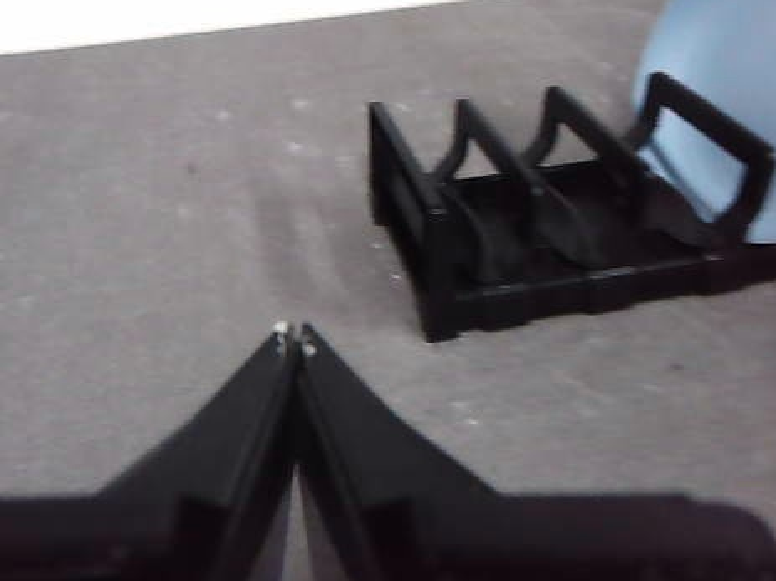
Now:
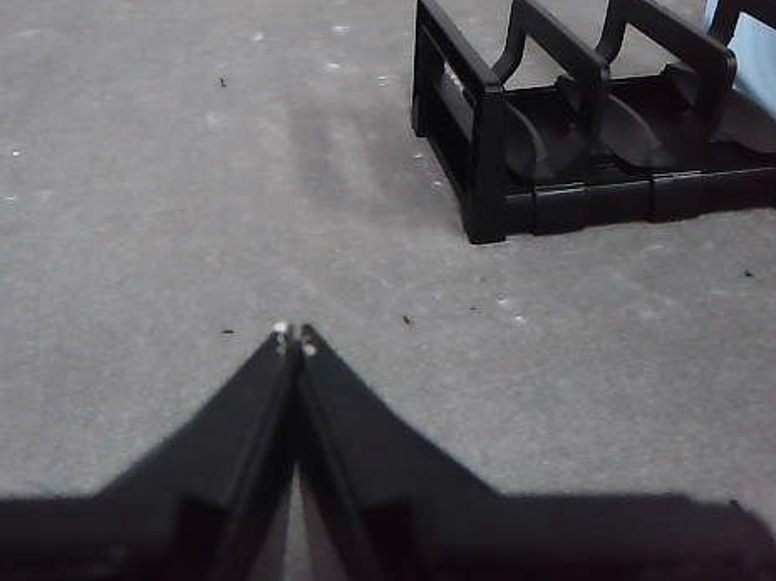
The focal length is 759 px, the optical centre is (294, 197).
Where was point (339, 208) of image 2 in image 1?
[305, 306]
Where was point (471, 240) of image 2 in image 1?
[427, 338]
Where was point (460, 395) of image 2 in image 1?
hidden
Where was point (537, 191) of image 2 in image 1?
[484, 291]
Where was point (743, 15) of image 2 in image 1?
[662, 109]
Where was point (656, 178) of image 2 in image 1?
[590, 275]
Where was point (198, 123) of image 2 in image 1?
[170, 215]
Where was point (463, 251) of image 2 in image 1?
[419, 351]
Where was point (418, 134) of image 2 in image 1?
[376, 223]
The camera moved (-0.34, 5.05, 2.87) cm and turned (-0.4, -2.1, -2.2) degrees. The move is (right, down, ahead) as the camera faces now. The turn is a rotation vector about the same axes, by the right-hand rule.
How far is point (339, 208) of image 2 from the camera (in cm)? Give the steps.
In image 1: (305, 306)
Lens distortion: small
With the camera's turn undone = (305, 306) rotated by (0.4, 2.1, 2.2) degrees = (329, 302)
Disparity in y = 302 − 208 = 94 px
Pixels from centre = 302 − 197 = 105 px
Depth = (focal length × move down − pixels from centre × move ahead) / disparity = (759 × 5.05 − 105 × 2.87) / 94 = (3832.95 − 301.35) / 94 = 3531.6 / 94 = 37.6 cm
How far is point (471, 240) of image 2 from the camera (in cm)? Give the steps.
In image 1: (427, 338)
Lens distortion: small
With the camera's turn undone = (427, 338) rotated by (0.4, 2.1, 2.2) degrees = (450, 339)
Disparity in y = 339 − 240 = 99 px
Pixels from centre = 339 − 197 = 142 px
Depth = (focal length × move down − pixels from centre × move ahead) / disparity = (759 × 5.05 − 142 × 2.87) / 99 = (3832.95 − 407.54) / 99 = 3425.41 / 99 = 34.6 cm
